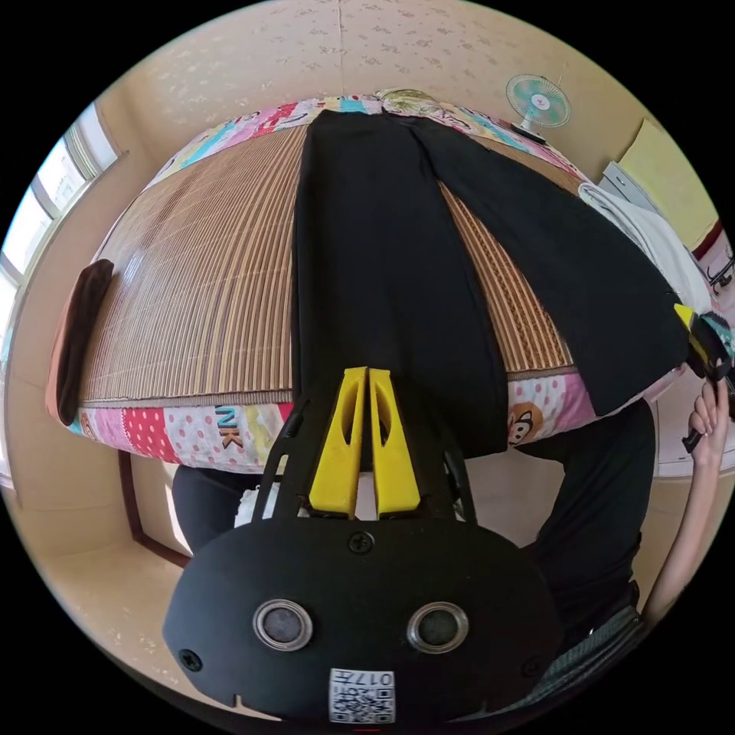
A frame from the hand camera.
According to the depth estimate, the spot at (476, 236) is 28.2 cm from the camera.
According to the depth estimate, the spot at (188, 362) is 21.2 cm from the camera.
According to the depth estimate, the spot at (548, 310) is 24.4 cm from the camera.
